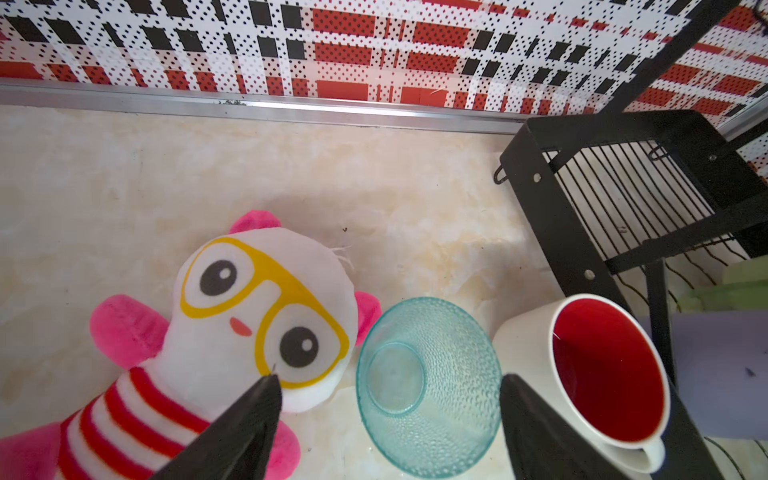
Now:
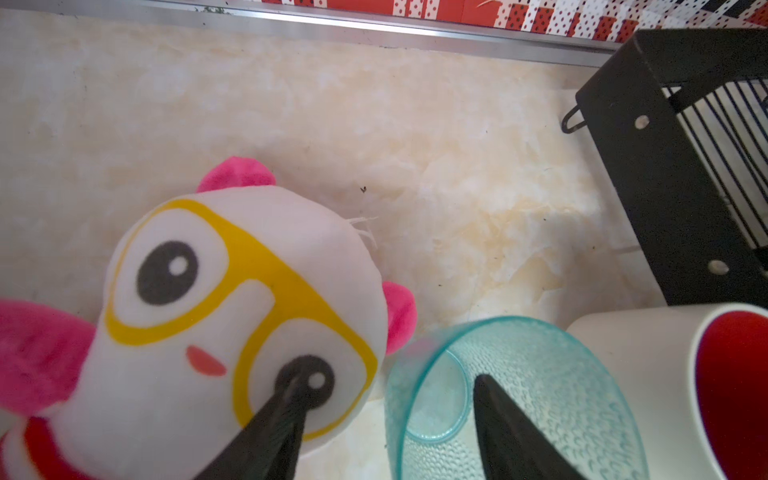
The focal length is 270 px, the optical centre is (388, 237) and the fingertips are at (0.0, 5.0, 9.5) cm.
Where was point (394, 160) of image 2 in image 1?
[368, 208]
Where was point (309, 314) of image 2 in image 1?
[302, 301]
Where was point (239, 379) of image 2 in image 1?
[259, 338]
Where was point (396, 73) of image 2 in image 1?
[369, 145]
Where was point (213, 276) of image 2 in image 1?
[245, 278]
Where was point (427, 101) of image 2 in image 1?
[392, 164]
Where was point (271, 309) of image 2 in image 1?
[279, 297]
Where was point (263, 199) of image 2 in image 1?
[273, 235]
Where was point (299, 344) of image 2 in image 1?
[295, 319]
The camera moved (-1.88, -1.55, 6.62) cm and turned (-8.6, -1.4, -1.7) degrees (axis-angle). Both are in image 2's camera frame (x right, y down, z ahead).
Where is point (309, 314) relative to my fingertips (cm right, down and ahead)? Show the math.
Same point in image 1: (302, 301)
Lens distortion: small
Corrected for the turn = (302, 301) rotated by (8.6, 1.4, 1.7) degrees = (310, 257)
Parallax in y = 257 - 314 = -57 px
Pixels from centre = 257 - 237 = 20 px
Depth = (focal length × move down - pixels from centre × move ahead) / parallax = (270 × (-1.55) - 20 × 6.62) / (-57) = (-418.5 - 132.4) / (-57) = -550.9 / (-57) = 9.7 cm
Right of the camera ≈ -2.8 cm
Down from the camera ≈ 2.6 cm
Offset = (right, down, depth) - fingertips = (-2.8, 2.6, 9.7) - (0.0, 5.0, 9.5) = (-2.8, -2.4, 0.2) cm
Between the fingers? no
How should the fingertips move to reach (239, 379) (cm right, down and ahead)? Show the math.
Same point in image 1: (259, 338)
Lens distortion: small
Corrected for the turn = (259, 338) rotated by (8.6, 1.4, 1.7) degrees = (270, 290)
Parallax in y = 290 - 379 = -89 px
Pixels from centre = 290 - 237 = 53 px
Depth = (focal length × move down - pixels from centre × move ahead) / parallax = (270 × (-1.55) - 53 × 6.62) / (-89) = (-418.5 - 350.86) / (-89) = -769.36 / (-89) = 8.6 cm
Right of the camera ≈ -4.8 cm
Down from the camera ≈ 4.3 cm
Offset = (right, down, depth) - fingertips = (-4.8, 4.3, 8.6) - (0.0, 5.0, 9.5) = (-4.8, -0.7, -0.9) cm
Between the fingers? maybe
